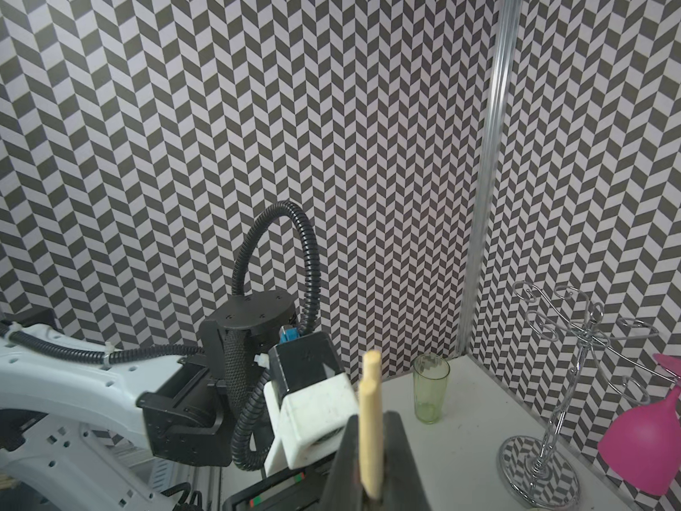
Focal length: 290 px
depth of the spot at pixel x=404, y=149 Answer: about 63.7 cm
What's the range from the camera to the spot at pixel x=386, y=461? Answer: about 6.9 cm
how far the spot at pixel x=133, y=187 from the spot at pixel x=386, y=461 Answer: about 58.6 cm
